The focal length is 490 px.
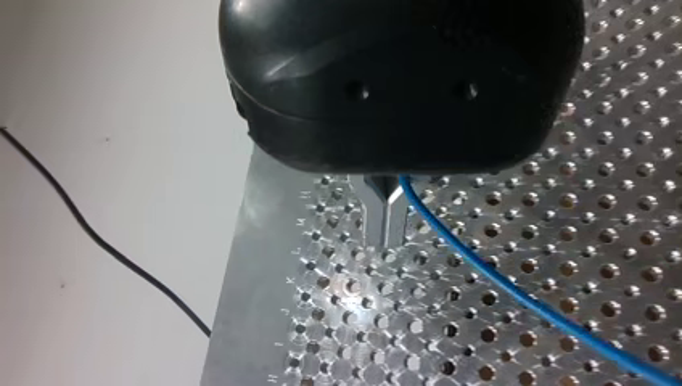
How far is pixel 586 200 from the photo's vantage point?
0.906ft

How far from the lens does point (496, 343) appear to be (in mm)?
264

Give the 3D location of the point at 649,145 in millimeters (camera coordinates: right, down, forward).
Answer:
(171, -33, 277)

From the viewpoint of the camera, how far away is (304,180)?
0.336 m

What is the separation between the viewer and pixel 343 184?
32.7 centimetres

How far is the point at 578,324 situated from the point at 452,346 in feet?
0.215

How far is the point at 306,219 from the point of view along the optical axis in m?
0.325

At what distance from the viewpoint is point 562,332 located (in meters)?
0.256

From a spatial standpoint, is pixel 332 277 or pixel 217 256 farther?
pixel 217 256

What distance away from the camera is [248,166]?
355 millimetres

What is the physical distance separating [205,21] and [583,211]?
34.6 cm

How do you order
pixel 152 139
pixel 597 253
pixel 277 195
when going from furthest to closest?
pixel 152 139 > pixel 277 195 > pixel 597 253

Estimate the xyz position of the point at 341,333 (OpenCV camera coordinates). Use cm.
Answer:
(-0.2, 7.7, 29.1)

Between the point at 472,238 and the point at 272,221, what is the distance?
0.132 m

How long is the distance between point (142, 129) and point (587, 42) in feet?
1.105

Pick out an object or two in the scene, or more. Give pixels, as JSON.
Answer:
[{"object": "cable", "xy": [501, 282]}, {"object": "black wire", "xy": [103, 245]}]

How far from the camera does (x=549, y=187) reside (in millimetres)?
284

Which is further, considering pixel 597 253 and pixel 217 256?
pixel 217 256
